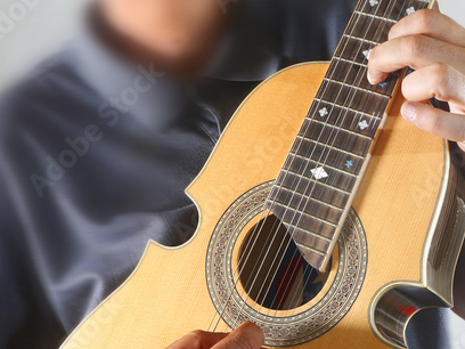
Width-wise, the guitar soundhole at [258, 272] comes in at 0.118 m.
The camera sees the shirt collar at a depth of 0.706 m.
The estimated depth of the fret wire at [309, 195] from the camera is 0.544 m.
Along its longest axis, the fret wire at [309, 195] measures 0.053 m.
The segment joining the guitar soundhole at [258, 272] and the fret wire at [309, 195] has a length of 0.069 m.
